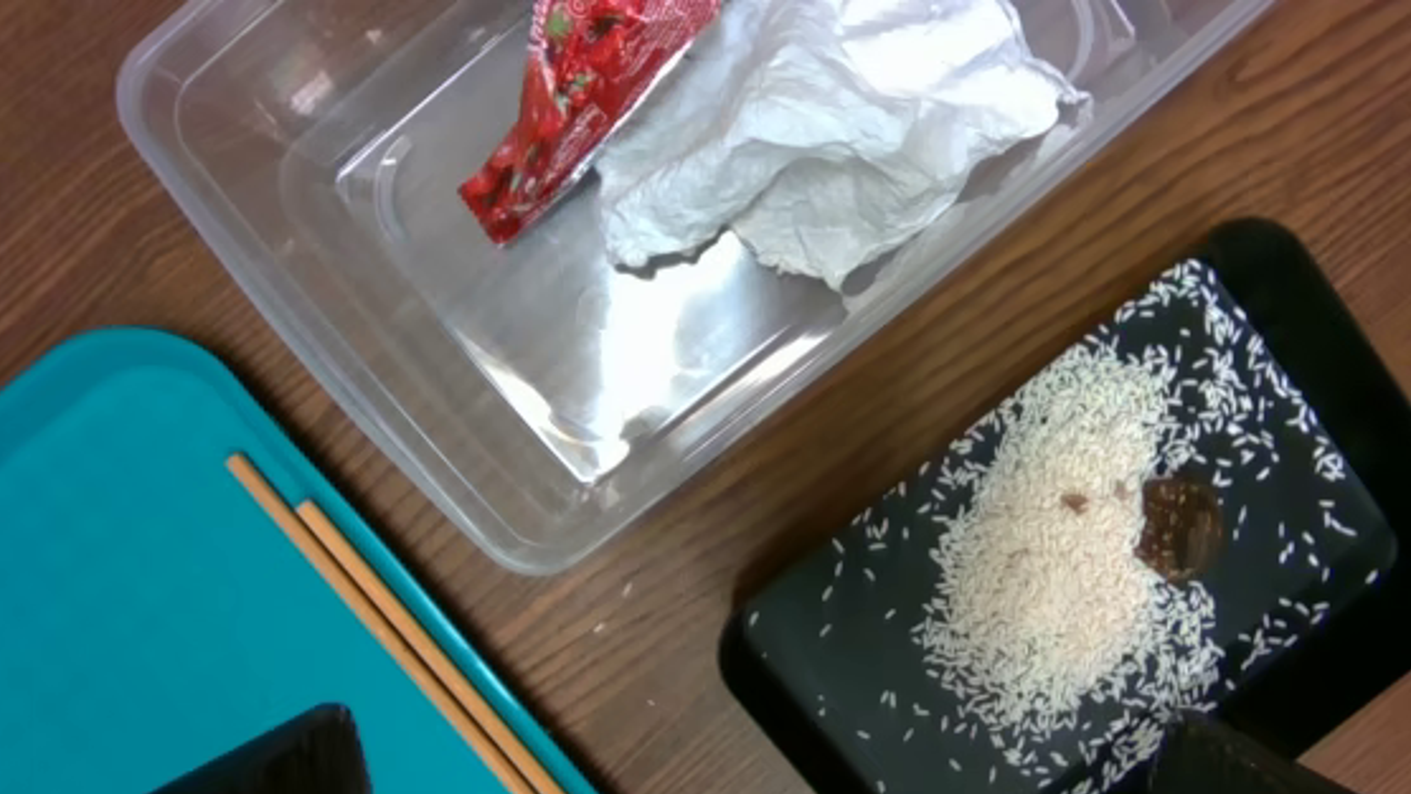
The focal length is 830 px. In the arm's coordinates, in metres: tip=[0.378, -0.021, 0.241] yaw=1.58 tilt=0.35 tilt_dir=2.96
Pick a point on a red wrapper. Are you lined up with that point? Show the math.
Red wrapper: at (605, 41)
Going straight down, the gripper lands at: (714, 486)
Error right in the image ≈ -0.040 m
Error up in the image ≈ 0.160 m
Image right, in the arm's axes = (cos(yaw), sin(yaw)) = (cos(1.58), sin(1.58)) = (-0.009, 1.000)
Image up, in the arm's axes = (-sin(yaw), cos(yaw)) = (-1.000, -0.009)
Move = error right × image right + error up × image up = -0.040 × (-0.009, 1.000) + 0.160 × (-1.000, -0.009) = (-0.160, -0.041) m
Target = tip + move = (0.378, -0.021) + (-0.160, -0.041) = (0.218, -0.062) m
Distance to move = √((-0.160)² + (-0.041)²) = 0.165 m
Lined up (within 0.02 m)? 0.165 ≥ 0.02, so no
